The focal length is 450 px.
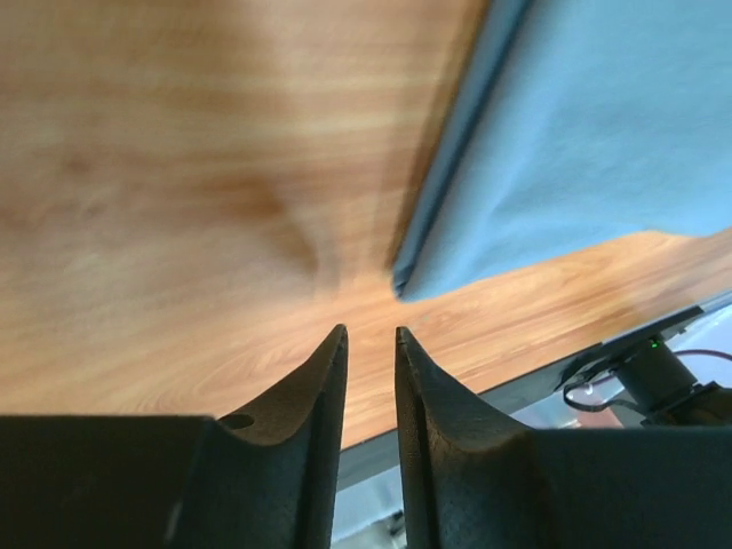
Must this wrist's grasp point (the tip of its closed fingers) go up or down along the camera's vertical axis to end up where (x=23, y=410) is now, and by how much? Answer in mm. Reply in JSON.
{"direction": "down", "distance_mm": 21}

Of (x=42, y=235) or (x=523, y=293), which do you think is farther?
(x=523, y=293)

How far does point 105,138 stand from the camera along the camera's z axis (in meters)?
0.08

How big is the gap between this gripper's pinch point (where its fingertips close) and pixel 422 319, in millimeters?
67

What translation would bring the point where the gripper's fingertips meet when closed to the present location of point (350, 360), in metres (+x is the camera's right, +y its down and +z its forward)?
(-0.010, 0.019, 0.064)

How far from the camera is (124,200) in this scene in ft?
0.31

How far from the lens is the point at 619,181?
149 millimetres

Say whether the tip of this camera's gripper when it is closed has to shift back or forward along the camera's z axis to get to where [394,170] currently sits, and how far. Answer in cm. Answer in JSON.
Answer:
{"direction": "back", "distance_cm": 2.5}

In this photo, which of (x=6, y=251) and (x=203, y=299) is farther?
(x=203, y=299)

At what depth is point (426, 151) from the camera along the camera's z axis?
12.4 centimetres

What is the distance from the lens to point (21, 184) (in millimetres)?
84

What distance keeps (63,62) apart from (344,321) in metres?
0.13

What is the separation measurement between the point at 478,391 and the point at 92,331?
31.5 cm

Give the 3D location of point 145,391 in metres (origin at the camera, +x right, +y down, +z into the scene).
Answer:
(-0.082, 0.041, 0.159)

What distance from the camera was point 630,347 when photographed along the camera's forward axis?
0.47m

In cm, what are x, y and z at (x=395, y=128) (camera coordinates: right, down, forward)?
(0.5, -3.8, 11.3)

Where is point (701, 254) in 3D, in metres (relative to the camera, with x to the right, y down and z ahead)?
(0.255, -0.018, 0.343)

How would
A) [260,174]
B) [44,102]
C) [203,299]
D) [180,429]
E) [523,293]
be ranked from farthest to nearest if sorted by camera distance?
[523,293], [203,299], [260,174], [44,102], [180,429]

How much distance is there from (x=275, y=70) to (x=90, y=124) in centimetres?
3.5

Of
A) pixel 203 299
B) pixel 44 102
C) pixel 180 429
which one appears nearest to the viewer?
pixel 180 429

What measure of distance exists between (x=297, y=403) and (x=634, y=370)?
0.49 m

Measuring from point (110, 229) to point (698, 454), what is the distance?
0.11 m

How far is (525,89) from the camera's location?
0.10m

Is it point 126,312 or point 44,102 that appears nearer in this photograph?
point 44,102

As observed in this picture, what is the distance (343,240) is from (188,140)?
5.8 centimetres

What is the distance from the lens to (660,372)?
1.510ft

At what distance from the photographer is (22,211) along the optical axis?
8.8cm
